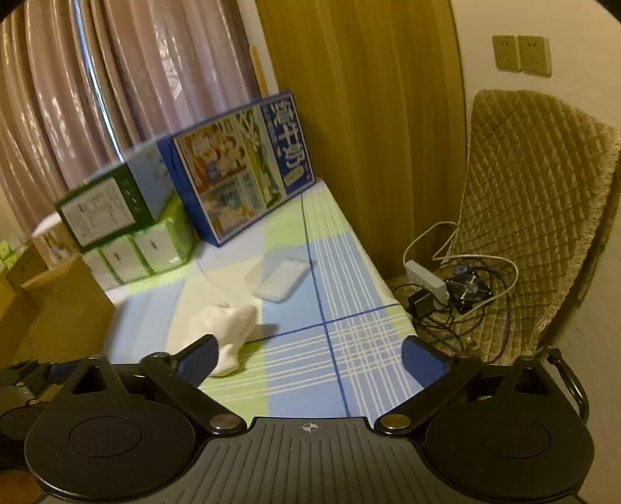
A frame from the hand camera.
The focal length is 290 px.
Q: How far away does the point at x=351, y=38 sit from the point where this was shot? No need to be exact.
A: ~0.51 m
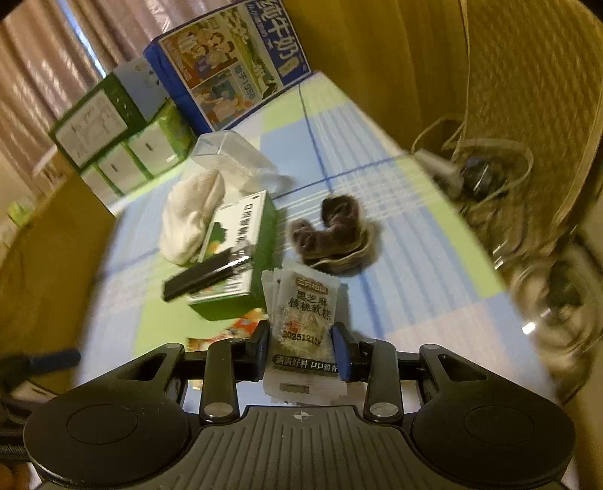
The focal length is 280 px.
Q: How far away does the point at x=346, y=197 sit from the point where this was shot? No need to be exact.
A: ~0.21 m
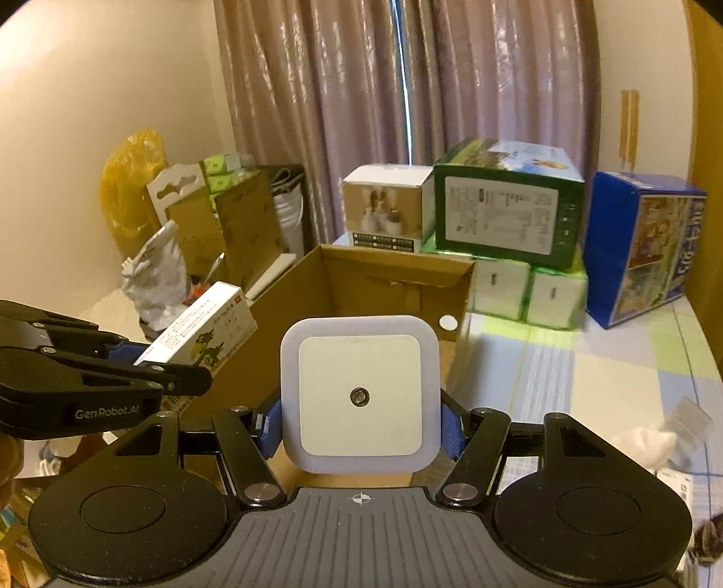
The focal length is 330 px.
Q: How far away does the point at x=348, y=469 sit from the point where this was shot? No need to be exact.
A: ~0.11 m
